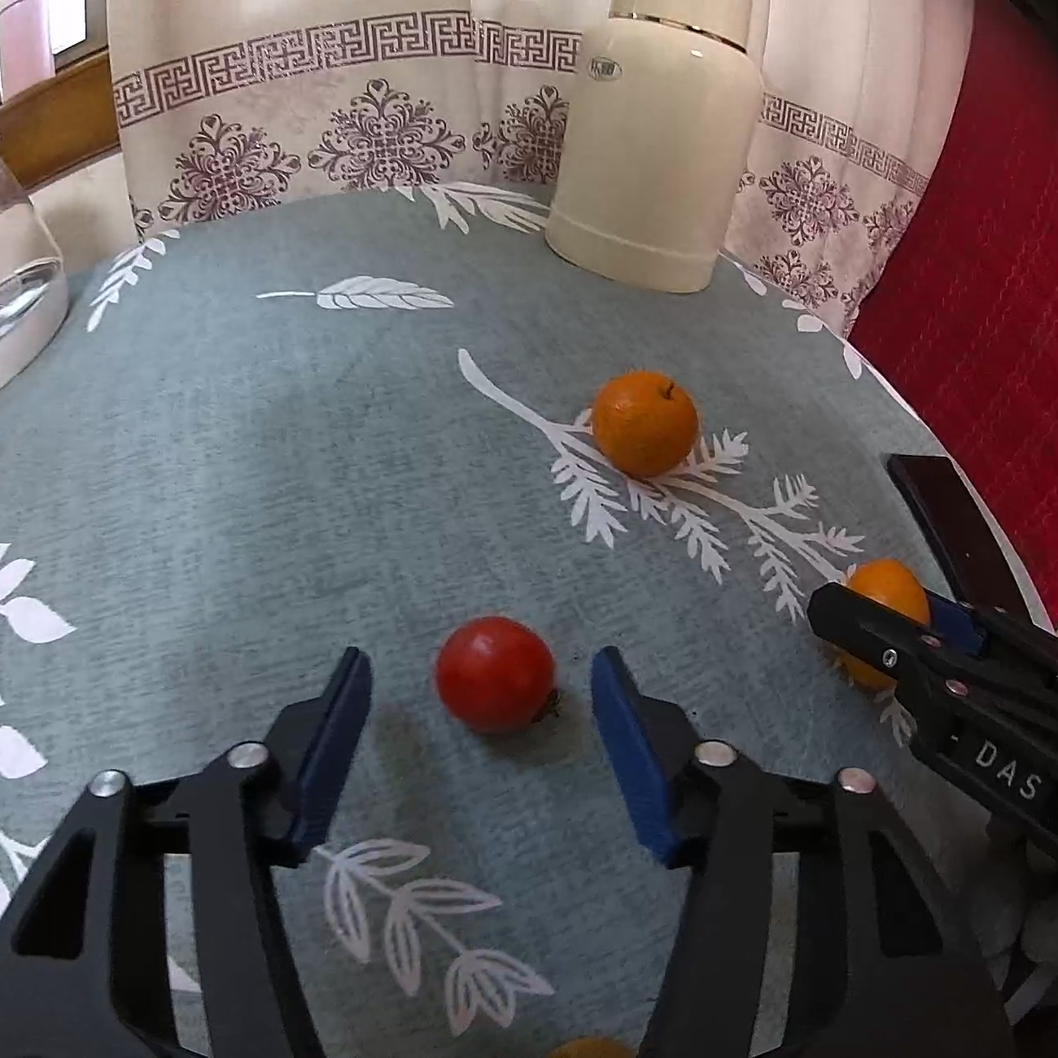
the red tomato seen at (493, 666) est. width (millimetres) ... 28
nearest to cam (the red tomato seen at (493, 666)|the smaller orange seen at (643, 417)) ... red tomato
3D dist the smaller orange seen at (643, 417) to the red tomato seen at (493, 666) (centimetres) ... 10.1
